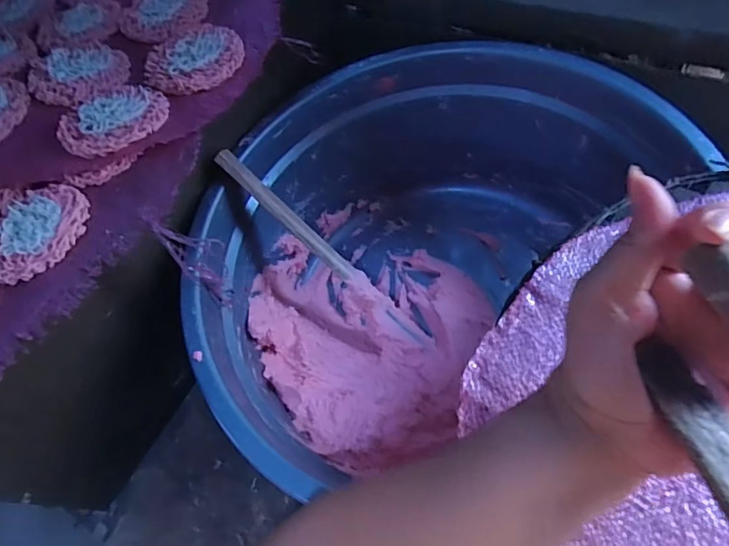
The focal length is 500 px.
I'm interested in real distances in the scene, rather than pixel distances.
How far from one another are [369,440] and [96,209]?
270mm

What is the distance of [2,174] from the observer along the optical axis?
0.38 m

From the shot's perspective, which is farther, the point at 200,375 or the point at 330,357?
the point at 330,357

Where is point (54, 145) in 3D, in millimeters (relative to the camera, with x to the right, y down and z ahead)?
(-229, -94, 369)

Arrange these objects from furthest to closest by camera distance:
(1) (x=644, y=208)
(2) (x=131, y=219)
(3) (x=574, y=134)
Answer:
(3) (x=574, y=134) → (2) (x=131, y=219) → (1) (x=644, y=208)

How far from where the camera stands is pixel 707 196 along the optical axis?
34.2 cm

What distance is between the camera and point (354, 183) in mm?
567

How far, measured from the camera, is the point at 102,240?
1.099 feet

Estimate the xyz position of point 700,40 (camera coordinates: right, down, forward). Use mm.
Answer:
(314, -218, 468)

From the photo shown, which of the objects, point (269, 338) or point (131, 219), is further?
point (269, 338)

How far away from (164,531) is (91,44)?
0.46 meters

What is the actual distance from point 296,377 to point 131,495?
0.23 meters

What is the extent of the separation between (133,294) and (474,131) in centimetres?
37.0

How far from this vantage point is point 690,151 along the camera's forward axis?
0.38m

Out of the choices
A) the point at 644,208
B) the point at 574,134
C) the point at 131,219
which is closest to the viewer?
the point at 644,208

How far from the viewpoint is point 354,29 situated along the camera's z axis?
1.692ft

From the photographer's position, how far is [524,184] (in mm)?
551

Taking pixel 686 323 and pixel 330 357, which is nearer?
pixel 686 323

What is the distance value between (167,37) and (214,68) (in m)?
0.07

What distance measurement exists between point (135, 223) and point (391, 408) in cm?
24.5

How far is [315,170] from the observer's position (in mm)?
520

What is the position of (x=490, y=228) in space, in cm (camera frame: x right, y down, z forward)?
(14.4, -5.0, 57.1)

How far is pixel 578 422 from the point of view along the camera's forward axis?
8.20 inches
